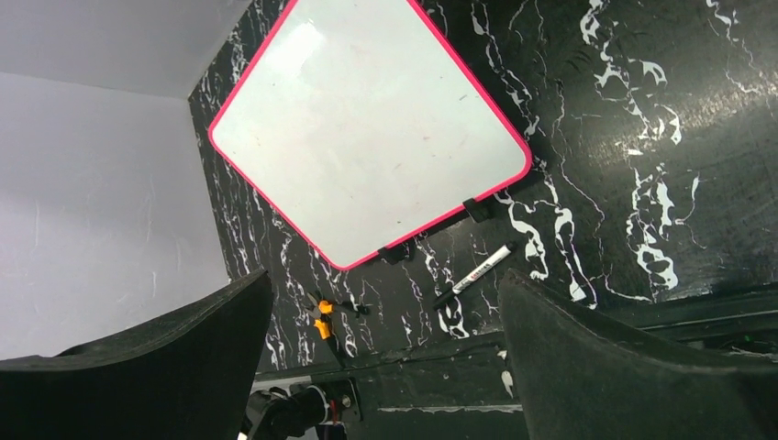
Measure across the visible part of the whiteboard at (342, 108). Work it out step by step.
Real span ≈ 27.8 cm
Edges: (276, 23), (432, 225)
Span in pixels = √((432 - 276)² + (225 - 23)²) = 255 px
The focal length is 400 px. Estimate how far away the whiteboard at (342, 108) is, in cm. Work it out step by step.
Depth = focal length × real span / span in pixels = 400 × 27.8 / 255 = 43.6 cm
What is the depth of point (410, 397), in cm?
56.7
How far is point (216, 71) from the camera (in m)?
0.898
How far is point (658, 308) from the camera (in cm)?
35.4
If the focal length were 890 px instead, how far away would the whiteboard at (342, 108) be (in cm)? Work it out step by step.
Depth = focal length × real span / span in pixels = 890 × 27.8 / 255 = 97.0 cm
